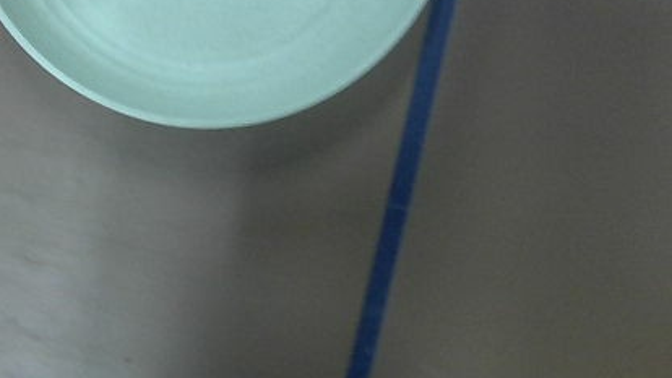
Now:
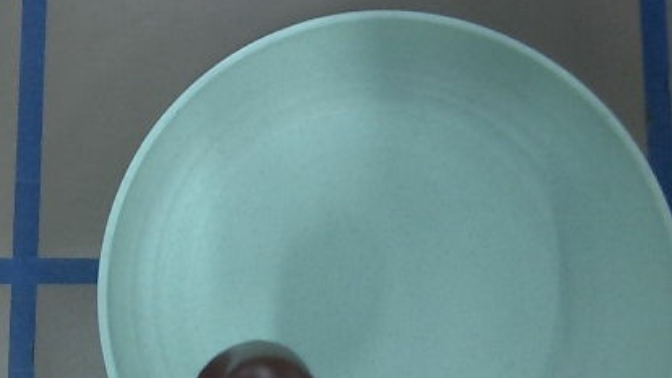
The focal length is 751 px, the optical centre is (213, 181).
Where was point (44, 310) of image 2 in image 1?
out of view
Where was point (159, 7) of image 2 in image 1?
out of view
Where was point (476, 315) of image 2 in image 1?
out of view
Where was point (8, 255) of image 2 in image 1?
out of view
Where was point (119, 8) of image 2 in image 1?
out of view
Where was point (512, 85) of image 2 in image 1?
out of view
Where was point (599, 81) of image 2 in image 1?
out of view
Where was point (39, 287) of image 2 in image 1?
out of view
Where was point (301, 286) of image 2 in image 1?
out of view
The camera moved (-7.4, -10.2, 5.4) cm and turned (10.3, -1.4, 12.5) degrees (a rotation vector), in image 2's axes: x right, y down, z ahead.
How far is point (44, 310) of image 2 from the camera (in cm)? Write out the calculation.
Match in image 1: out of view, so can't triangulate
Depth by eye ≈ 28.5 cm
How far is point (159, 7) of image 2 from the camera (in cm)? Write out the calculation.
Match in image 1: out of view, so can't triangulate
Depth by eye ≈ 29.5 cm
